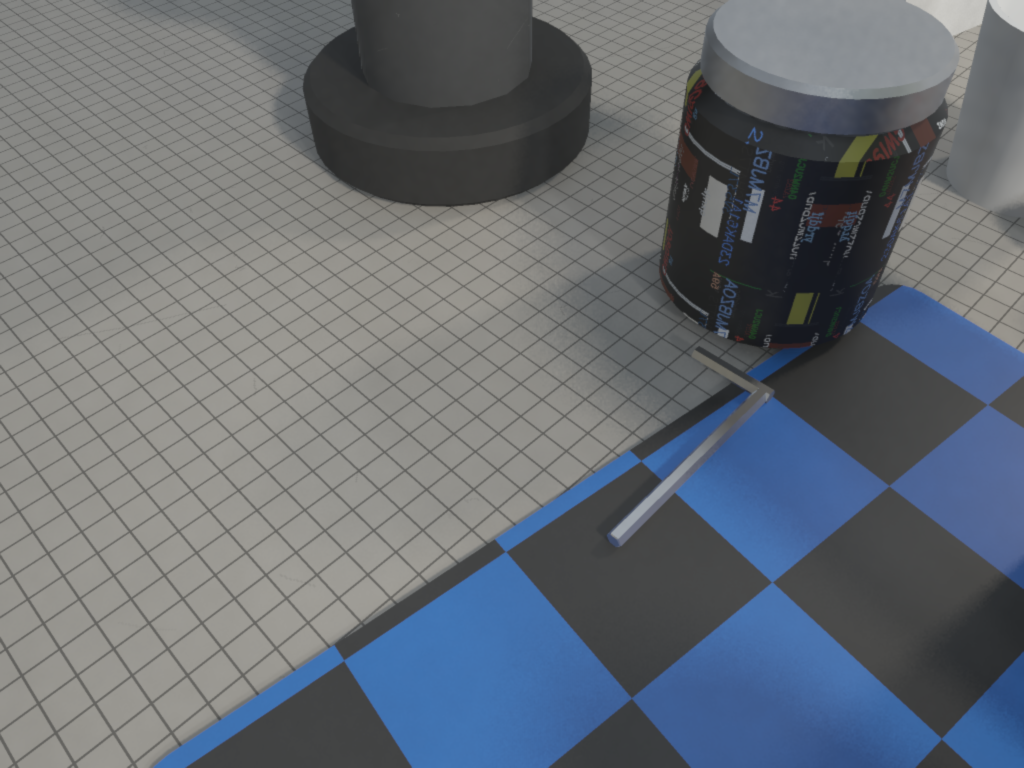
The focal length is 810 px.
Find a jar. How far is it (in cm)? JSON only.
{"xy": [800, 163], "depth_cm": 24.0}
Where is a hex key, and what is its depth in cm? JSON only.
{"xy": [701, 450], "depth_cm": 26.6}
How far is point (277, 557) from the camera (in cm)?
24.9
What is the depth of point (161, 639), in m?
0.232
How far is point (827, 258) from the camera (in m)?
0.264
